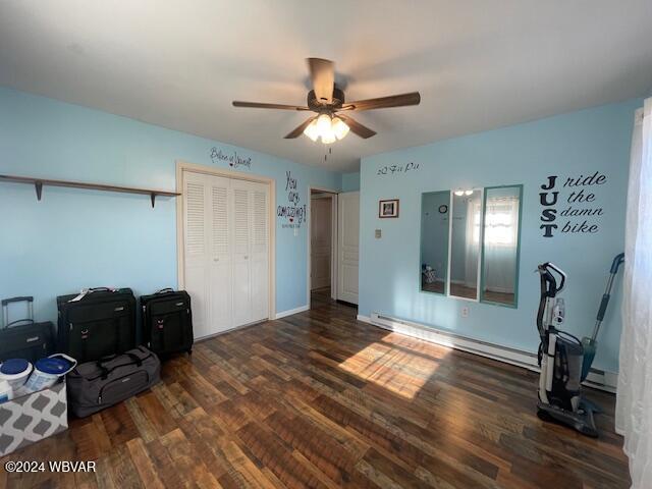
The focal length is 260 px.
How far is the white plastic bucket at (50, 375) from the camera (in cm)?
179.4
